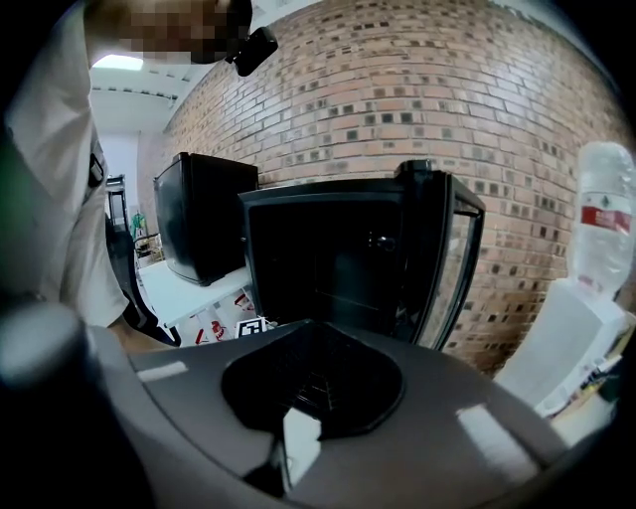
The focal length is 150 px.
Input: So how far away from us is point (211, 330) in this picture? Say it as you would aloud.
Output: Forty-one centimetres.
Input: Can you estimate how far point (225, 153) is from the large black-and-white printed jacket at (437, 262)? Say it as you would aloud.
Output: No large black-and-white printed jacket in this image.
Input: Depth comparison between point (429, 331) and point (270, 148): which is farther?
Output: Point (270, 148).
Input: Camera-to-fridge at (339, 259) range? Say it as you would aloud.
Output: Fifty-six centimetres.
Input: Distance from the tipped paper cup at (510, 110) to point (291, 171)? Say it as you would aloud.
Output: Tipped paper cup not visible.
